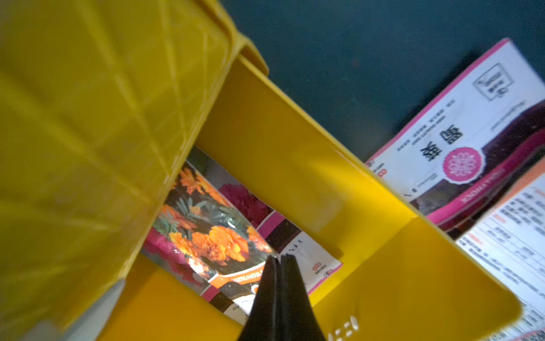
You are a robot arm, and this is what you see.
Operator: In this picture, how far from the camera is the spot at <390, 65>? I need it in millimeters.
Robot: 125
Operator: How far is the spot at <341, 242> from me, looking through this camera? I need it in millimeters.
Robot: 156
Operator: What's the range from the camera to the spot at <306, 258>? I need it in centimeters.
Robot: 16.4
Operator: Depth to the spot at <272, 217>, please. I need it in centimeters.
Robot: 15.6
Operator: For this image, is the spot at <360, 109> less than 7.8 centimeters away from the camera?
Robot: no
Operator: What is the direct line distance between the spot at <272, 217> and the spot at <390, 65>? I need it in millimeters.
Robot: 130
